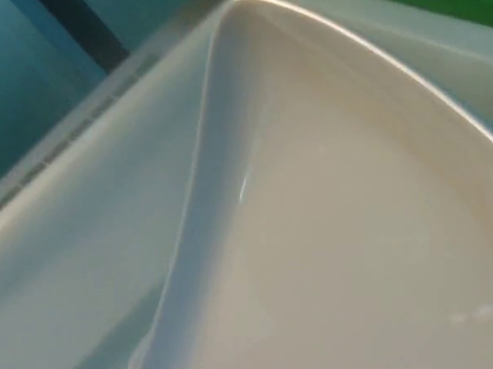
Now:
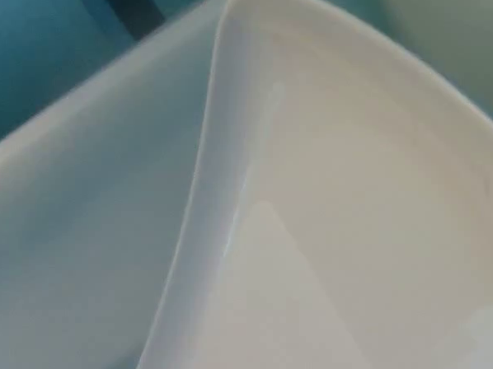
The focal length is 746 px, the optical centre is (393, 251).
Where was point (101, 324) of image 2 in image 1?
[132, 245]
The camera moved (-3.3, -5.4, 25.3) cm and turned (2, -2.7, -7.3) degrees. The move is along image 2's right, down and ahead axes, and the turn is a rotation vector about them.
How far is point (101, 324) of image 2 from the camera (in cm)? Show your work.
In image 1: (132, 245)
Lens distortion: small
Corrected for the turn = (132, 245) rotated by (-2, 2.7, 7.3) degrees = (172, 240)
Shift in y = 240 - 324 = -84 px
Pixels from centre = 240 - 251 = -11 px
Depth = (focal length * move down - pixels from centre * move ahead) / shift = (746 * (-5.4) - (-11) * 25.3) / (-84) = (-4028.4 - (-278.3)) / (-84) = -3750.1 / (-84) = 44.6 cm
